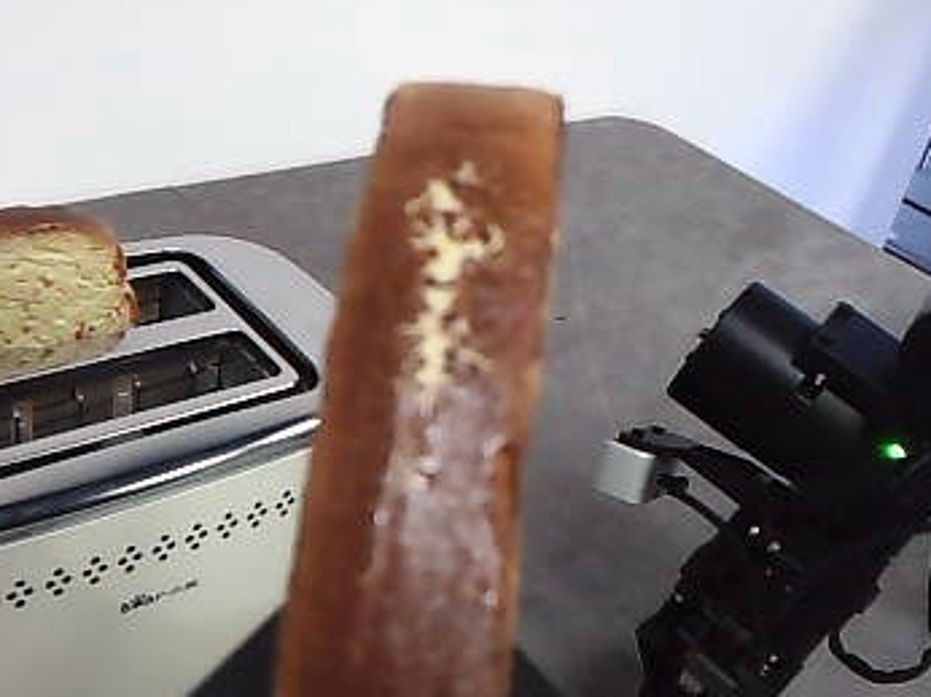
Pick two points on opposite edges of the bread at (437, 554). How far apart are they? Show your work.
Physical size ≈ 1.6 cm
Edge pixels: (298, 540), (518, 563)
Size in pixels = √((518 − 298)² + (563 − 540)²) = 221 px
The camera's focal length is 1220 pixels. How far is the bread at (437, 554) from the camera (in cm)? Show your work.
Distance = focal length × physical size / size in pixels = 1220 × 1.6 / 221 = 8.8 cm
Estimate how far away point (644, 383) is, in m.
0.856
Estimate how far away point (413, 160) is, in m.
0.096
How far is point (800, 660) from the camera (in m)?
0.529
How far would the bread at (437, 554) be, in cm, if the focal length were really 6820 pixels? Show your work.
Distance = focal length × physical size / size in pixels = 6820 × 1.6 / 221 = 49.4 cm
